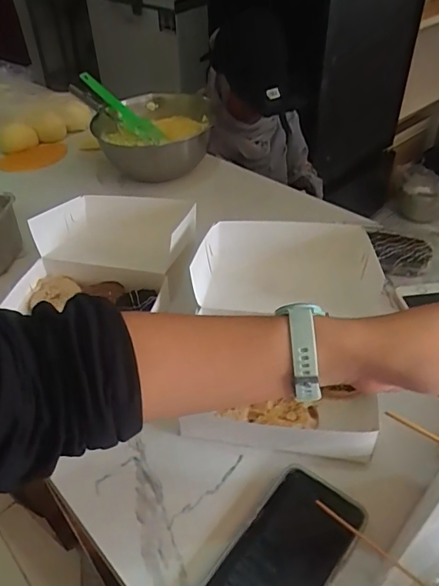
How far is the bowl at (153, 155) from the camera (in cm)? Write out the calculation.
Edge pixels: (90, 132), (210, 132)
Actual size ≈ 23.6 cm
Size in pixels = 210 - 90 = 120 px
Focal length ≈ 470 px
Depth = focal length * actual size / size in pixels = 470 * 23.6 / 120 = 92.4 cm
